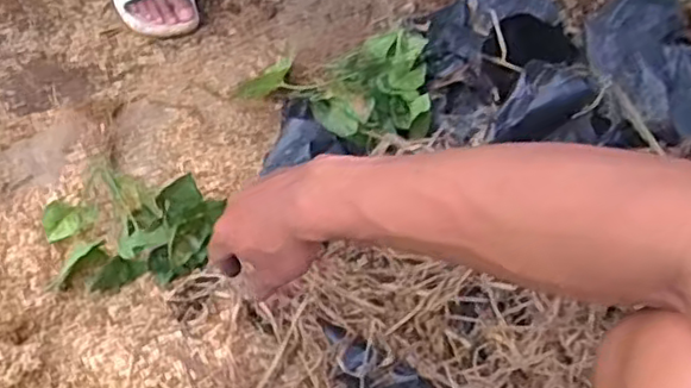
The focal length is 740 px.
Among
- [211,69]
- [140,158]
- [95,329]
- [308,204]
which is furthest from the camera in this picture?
[211,69]

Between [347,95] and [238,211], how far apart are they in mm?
437

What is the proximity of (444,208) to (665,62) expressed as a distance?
714 mm

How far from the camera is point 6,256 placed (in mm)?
832

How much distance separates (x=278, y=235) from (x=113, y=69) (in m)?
0.687

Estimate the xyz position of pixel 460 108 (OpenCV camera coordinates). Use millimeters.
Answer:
(148, -112, 984)

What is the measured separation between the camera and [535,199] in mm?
393

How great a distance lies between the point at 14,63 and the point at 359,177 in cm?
82.6

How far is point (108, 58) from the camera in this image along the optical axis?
110.1 cm

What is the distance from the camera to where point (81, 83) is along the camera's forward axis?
1.060 meters

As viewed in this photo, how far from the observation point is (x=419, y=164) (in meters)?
0.444

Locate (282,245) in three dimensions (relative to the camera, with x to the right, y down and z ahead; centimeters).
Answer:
(-4.5, 3.6, 51.5)

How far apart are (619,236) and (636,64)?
68.7 centimetres

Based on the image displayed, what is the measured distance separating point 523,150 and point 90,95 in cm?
78.7

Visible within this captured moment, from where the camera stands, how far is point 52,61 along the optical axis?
1.092 m

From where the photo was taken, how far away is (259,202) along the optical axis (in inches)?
20.50

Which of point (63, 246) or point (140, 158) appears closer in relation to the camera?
point (63, 246)

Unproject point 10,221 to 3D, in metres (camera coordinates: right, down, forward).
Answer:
(-0.414, 0.035, 0.876)

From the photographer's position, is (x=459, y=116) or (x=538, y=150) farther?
(x=459, y=116)

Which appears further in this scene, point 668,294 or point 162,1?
point 162,1

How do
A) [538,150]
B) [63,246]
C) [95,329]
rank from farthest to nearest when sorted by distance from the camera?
[63,246], [95,329], [538,150]

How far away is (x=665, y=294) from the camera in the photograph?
363 millimetres

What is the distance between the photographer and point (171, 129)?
1.004 m
